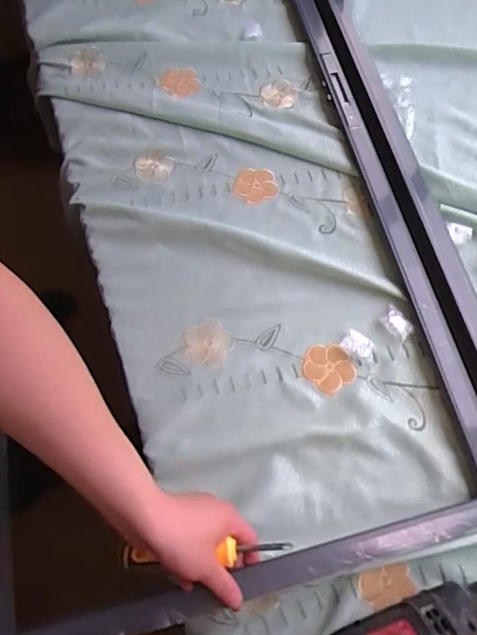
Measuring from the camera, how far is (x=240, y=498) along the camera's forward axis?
583mm

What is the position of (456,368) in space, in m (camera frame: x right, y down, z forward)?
(0.258, 0.057, 0.619)

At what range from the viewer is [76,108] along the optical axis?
709 millimetres

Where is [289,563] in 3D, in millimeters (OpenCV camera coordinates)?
(48, 239, 533)

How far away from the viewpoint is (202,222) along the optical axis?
26.17 inches

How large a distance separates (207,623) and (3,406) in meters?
0.340

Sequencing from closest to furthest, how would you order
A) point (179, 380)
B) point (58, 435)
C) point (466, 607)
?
point (58, 435) < point (466, 607) < point (179, 380)

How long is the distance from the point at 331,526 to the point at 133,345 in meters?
0.308

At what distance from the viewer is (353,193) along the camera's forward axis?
697 millimetres

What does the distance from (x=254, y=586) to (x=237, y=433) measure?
0.507 feet

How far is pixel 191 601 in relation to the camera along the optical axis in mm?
499

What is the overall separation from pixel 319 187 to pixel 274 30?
28.9cm

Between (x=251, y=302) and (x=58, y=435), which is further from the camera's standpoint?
(x=251, y=302)

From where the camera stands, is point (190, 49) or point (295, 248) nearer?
point (295, 248)

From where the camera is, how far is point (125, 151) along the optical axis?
691 mm

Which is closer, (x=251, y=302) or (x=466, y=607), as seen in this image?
(x=466, y=607)

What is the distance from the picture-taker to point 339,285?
2.144ft

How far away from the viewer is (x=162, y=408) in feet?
2.016

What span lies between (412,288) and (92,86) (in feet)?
1.831

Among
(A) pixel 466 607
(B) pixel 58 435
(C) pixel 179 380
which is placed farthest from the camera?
(C) pixel 179 380

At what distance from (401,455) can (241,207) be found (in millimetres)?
369

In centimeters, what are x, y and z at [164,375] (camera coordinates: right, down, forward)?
(-9.4, 7.0, 62.9)

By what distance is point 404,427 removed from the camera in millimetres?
620
